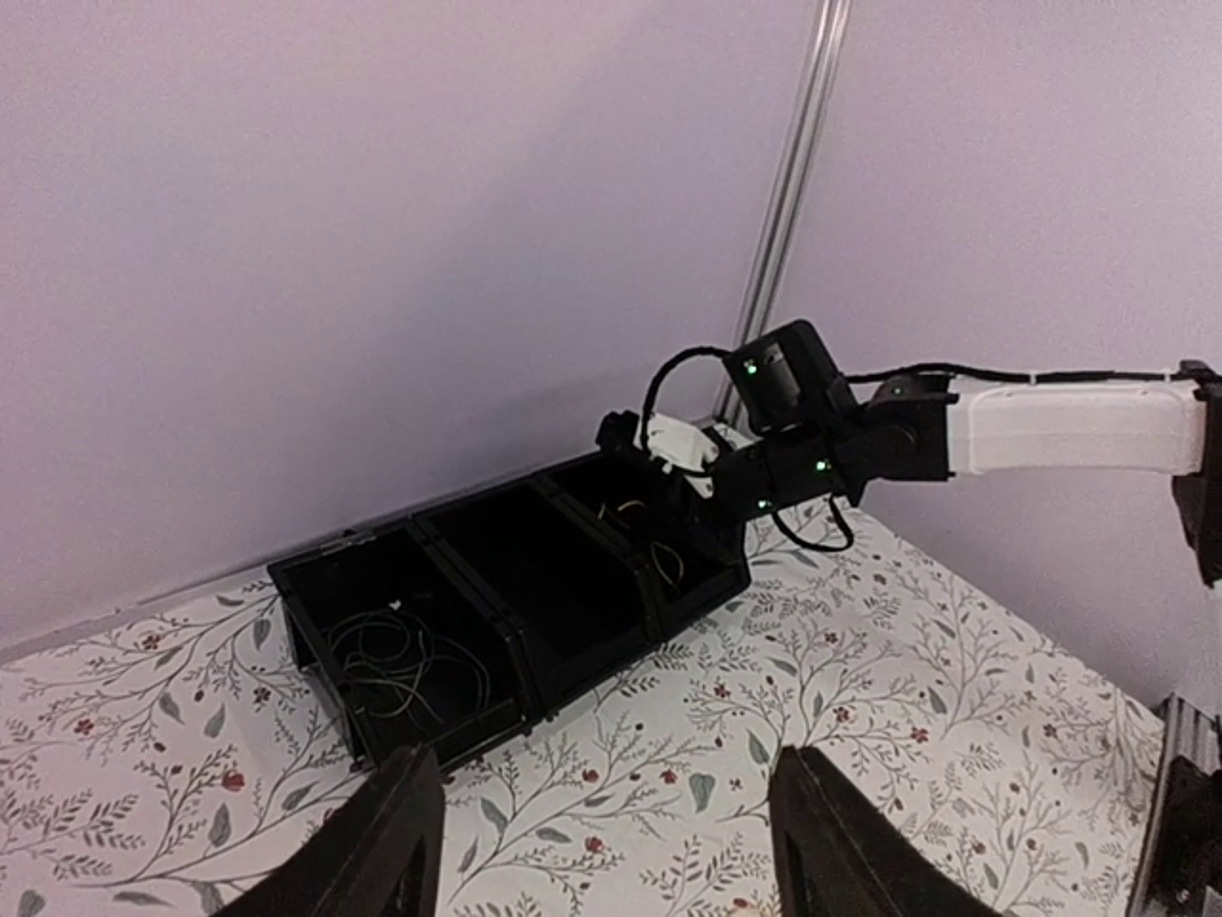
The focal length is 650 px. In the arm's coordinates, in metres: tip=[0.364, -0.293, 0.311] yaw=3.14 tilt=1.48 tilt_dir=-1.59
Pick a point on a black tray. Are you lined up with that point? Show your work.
Black tray: pixel (384, 572)
Where the gripper would land, going straight down: below the image
Gap right in the image ≈ -0.123 m
Gap up in the image ≈ 0.311 m
Image right, in the arm's axes = (cos(yaw), sin(yaw)) = (cos(3.14), sin(3.14)) = (-1.000, 0.002)
Image up, in the arm's axes = (-sin(yaw), cos(yaw)) = (-0.002, -1.000)
Move = gap right * image right + gap up * image up = -0.123 * (-1.000, 0.002) + 0.311 * (-0.002, -1.000) = (0.122, -0.311) m
Goal = tip + move = (0.364, -0.293) + (0.122, -0.311) = (0.486, -0.604) m
Length of the move = sqrt(0.122^2 + (-0.311)^2) = 0.334 m
Lined up (within 0.02 m)? 0.334 >= 0.02, so no
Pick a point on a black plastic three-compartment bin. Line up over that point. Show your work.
Black plastic three-compartment bin: pixel (447, 625)
Where the gripper would land, going straight down: below the image
Gap right in the image ≈ -0.067 m
Gap up in the image ≈ 0.290 m
Image right, in the arm's axes = (cos(yaw), sin(yaw)) = (cos(3.14), sin(3.14)) = (-1.000, 0.002)
Image up, in the arm's axes = (-sin(yaw), cos(yaw)) = (-0.002, -1.000)
Move = gap right * image right + gap up * image up = -0.067 * (-1.000, 0.002) + 0.290 * (-0.002, -1.000) = (0.066, -0.290) m
Goal = tip + move = (0.364, -0.293) + (0.066, -0.290) = (0.430, -0.583) m
Length of the move = sqrt(0.066^2 + (-0.290)^2) = 0.297 m
Lined up before the move (within 0.02 m)? 0.297 >= 0.02, so no
